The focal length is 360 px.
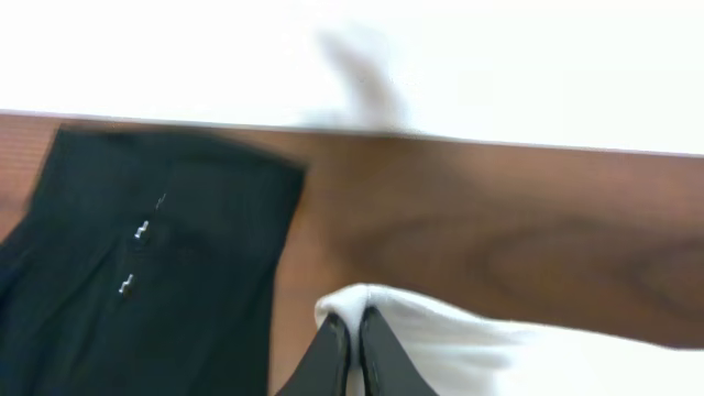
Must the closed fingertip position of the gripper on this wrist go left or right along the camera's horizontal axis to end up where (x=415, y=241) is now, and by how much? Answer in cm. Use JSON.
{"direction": "right", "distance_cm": 4.7}

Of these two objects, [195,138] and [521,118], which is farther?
[195,138]

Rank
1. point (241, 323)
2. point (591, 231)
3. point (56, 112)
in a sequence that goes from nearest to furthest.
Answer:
point (241, 323) → point (591, 231) → point (56, 112)

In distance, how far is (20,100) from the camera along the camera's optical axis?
0.973ft

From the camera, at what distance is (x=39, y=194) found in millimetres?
282

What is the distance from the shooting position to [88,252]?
0.263m

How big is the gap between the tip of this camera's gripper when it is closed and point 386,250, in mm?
177

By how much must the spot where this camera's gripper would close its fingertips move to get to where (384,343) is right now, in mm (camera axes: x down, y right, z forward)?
(-5, 7, -25)

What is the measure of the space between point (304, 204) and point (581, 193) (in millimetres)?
223

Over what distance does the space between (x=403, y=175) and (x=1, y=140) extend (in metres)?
0.344

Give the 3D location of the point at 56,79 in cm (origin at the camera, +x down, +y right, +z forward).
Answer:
(-9.0, -22.6, 26.8)

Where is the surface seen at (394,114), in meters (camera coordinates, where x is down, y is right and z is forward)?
(-0.064, 0.031, 0.276)

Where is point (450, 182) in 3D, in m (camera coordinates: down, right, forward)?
(-0.013, 0.077, 0.289)

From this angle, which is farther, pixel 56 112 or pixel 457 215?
pixel 56 112

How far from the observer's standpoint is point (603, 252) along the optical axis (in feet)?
0.886

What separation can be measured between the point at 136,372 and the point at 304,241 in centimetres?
14.0

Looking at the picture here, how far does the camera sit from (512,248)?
0.271 meters

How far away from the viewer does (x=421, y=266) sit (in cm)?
26.7

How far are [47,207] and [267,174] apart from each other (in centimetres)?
17.4

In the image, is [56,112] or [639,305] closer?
[639,305]

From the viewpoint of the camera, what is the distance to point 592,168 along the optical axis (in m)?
0.293

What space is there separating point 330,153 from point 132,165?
15.9cm

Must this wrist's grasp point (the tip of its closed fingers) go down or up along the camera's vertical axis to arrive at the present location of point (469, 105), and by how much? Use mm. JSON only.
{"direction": "up", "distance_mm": 101}

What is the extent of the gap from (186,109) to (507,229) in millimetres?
273

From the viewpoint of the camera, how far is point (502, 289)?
0.857 ft

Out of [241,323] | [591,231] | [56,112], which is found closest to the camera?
[241,323]

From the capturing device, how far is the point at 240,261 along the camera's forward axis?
26.2 centimetres
